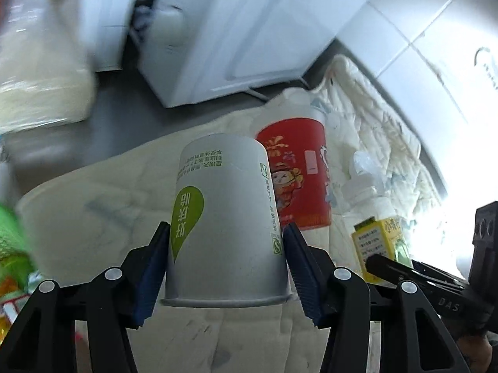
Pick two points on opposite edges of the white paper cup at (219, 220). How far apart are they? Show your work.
Actual size ≈ 4.8 cm
Edges: (171, 220), (278, 220)
Size in pixels = 278 − 171 = 107 px
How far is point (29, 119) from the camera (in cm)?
16.5
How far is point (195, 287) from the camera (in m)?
0.083
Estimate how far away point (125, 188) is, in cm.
19.0
